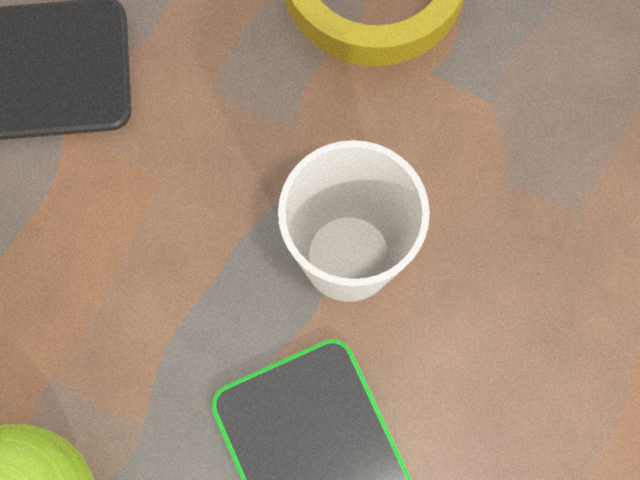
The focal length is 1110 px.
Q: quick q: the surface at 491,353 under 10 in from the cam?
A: no
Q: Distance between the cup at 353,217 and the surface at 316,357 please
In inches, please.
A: 3.0 in
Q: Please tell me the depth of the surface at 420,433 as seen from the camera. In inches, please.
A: 21.8 in
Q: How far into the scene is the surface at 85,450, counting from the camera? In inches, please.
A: 21.7 in
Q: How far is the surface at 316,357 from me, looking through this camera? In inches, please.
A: 21.8 in
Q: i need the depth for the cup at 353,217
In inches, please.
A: 22.7 in
